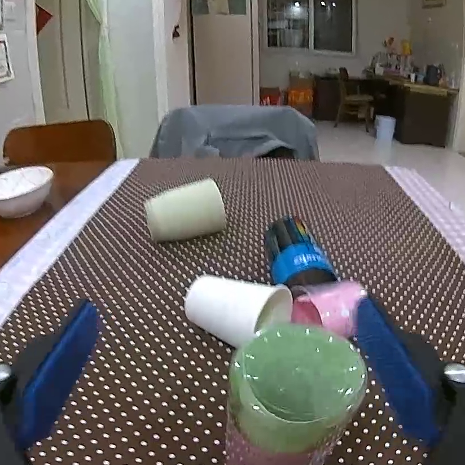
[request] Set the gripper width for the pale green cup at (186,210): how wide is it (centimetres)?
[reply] 7.6 cm.
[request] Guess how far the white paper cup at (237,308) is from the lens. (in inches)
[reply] 11.5 in.
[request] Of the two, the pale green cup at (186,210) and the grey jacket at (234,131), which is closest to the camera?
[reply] The pale green cup.
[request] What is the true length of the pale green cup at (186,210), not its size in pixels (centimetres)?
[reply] 11.0 cm.
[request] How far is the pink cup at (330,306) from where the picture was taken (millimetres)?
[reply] 292 mm.
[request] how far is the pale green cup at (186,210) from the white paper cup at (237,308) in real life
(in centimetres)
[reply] 21.3 cm.
